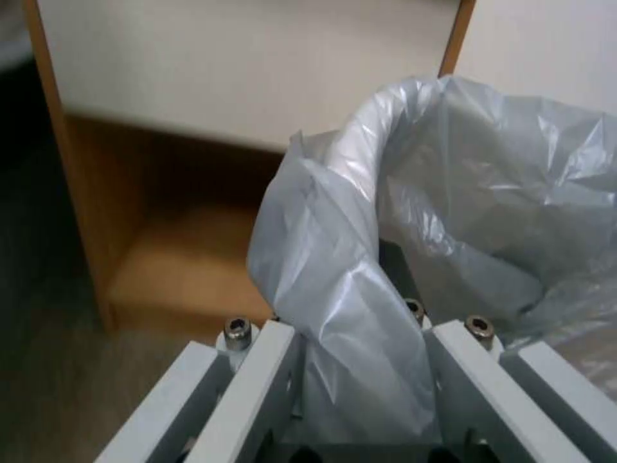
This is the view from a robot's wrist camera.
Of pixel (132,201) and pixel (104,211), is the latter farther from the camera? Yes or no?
no
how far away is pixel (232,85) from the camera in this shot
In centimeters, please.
~30.7 cm
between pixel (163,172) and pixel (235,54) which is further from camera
pixel (163,172)
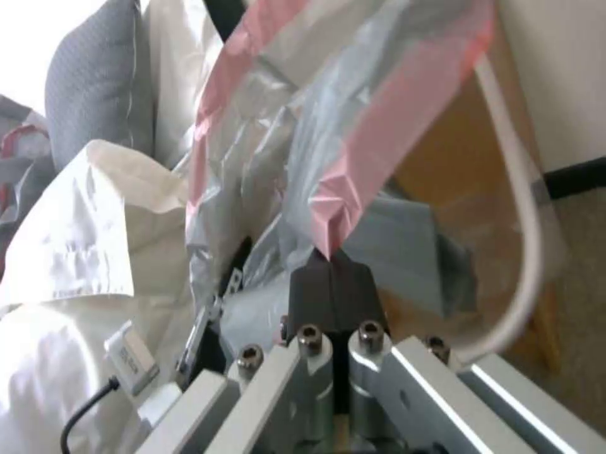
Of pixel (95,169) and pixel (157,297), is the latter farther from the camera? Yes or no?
yes
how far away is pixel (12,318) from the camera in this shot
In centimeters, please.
~40.0 cm
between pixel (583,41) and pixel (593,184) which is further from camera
pixel (593,184)
